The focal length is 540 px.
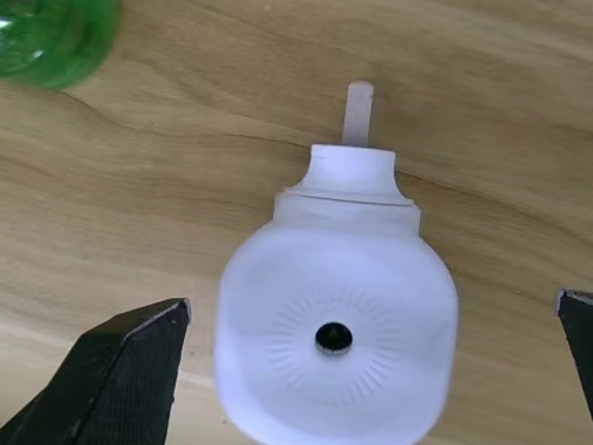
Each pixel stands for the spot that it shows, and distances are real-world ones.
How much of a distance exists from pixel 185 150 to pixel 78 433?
0.346 feet

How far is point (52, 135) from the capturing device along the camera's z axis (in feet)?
0.52

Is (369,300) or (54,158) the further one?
(54,158)

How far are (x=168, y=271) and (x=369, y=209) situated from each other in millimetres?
74

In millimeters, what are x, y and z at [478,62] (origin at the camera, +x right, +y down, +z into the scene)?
(50, -44, 147)

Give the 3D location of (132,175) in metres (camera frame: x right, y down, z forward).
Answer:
(-0.047, -0.013, 0.159)

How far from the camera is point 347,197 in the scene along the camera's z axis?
117 millimetres

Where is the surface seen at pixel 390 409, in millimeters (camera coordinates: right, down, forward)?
(20, 39, 109)

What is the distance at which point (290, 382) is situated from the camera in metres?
0.11

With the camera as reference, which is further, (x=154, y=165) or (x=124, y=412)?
(x=154, y=165)

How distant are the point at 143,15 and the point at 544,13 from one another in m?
0.11

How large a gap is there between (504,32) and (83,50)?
11.4cm

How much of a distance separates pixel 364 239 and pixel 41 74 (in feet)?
0.32

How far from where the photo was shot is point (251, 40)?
0.15 m

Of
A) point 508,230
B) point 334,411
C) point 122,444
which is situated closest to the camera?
point 122,444

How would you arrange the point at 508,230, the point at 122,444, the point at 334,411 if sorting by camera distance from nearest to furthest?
1. the point at 122,444
2. the point at 334,411
3. the point at 508,230

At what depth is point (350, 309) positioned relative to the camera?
110 millimetres

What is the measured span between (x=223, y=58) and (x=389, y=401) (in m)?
0.10

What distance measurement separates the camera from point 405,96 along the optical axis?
0.489 feet

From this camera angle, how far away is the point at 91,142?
158 mm

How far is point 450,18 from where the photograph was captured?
0.481 ft

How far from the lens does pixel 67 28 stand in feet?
0.46

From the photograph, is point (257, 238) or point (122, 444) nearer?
point (122, 444)
